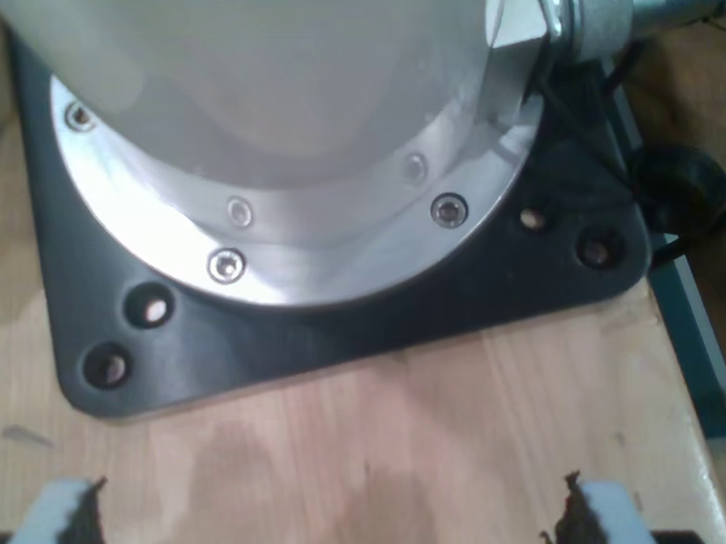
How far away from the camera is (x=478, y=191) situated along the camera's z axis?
18.8 centimetres

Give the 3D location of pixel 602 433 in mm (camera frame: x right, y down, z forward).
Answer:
(57, 39, 191)

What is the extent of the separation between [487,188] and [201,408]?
8.7 centimetres

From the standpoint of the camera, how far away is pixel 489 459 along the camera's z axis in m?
0.19

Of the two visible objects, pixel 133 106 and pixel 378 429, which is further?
pixel 378 429

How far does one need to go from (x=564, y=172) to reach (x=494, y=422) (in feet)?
0.21

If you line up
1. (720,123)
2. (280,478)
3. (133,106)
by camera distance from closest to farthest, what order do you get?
(133,106) → (280,478) → (720,123)

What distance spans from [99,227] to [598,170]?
126mm

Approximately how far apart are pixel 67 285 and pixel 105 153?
34 mm

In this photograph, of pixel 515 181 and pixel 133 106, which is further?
pixel 515 181

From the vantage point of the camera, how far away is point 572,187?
19.9 cm

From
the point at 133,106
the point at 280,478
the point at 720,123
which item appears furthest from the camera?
the point at 720,123

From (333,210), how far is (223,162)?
39mm

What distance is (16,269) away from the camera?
20.6cm

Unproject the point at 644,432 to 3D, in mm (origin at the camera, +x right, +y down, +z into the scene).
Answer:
(67, 38, 191)

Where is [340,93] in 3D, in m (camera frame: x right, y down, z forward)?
(-0.004, -0.028, 0.125)

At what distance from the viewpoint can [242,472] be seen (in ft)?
0.62

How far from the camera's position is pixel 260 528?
187 millimetres

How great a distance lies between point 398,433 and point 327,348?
0.088 ft

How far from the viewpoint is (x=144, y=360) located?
193mm

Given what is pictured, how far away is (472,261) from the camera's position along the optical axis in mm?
196

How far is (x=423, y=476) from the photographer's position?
0.19 m

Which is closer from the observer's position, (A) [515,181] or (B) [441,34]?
(B) [441,34]
